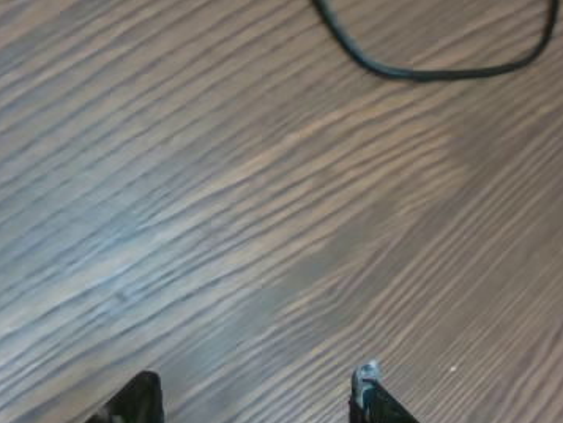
measured depth of the spot at pixel (413, 400) ... 24.4 centimeters
additional distance the spot at pixel (420, 108) beyond the spot at pixel (185, 127) ... 4.6 centimeters
the spot at pixel (19, 277) to the spot at pixel (420, 108) straight line ... 22.1 centimeters
